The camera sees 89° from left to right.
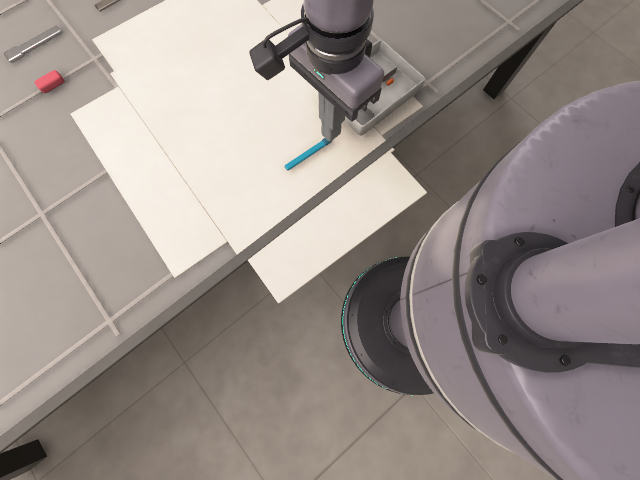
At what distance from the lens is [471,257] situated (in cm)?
23.1

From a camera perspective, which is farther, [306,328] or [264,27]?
[306,328]

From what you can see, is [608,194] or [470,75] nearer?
[608,194]

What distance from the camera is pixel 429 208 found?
4.502ft

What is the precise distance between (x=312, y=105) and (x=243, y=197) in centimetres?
23.7

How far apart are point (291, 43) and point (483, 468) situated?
1.388 meters

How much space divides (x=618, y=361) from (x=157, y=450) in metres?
1.369

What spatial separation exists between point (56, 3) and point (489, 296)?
105.9 cm

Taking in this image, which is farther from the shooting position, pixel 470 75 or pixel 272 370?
pixel 272 370

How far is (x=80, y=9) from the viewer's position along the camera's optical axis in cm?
74.1

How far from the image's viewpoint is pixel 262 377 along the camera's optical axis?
1.200m

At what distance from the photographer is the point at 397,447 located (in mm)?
1136

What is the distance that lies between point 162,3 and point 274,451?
1.342 m

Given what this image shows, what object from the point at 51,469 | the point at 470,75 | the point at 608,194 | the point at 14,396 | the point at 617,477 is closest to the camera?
the point at 617,477

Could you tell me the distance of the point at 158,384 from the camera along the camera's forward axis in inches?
47.09

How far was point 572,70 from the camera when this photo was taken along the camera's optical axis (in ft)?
5.100

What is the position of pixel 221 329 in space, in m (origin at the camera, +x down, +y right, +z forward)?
(0.341, -0.375, 1.247)

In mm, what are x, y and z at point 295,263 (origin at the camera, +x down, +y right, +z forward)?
(41, -43, 576)

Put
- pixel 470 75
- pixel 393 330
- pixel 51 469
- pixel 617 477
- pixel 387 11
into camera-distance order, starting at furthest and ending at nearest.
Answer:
pixel 51 469 → pixel 393 330 → pixel 387 11 → pixel 470 75 → pixel 617 477

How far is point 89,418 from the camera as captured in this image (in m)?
1.167

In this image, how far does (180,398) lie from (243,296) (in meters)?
0.418

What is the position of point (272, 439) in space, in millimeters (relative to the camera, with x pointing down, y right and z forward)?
(698, -166, 1145)

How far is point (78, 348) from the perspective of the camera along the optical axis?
544 millimetres
